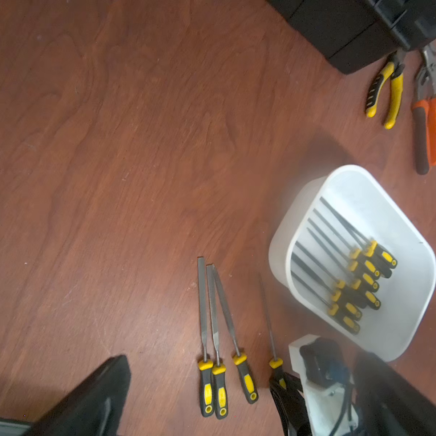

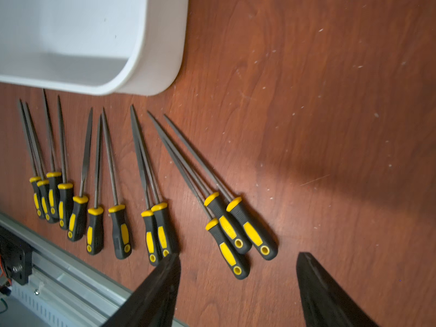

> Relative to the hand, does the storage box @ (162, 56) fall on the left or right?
Left
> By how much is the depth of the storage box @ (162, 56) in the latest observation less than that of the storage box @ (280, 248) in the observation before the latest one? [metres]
0.125 m
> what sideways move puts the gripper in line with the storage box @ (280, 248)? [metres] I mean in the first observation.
0.042 m to the right
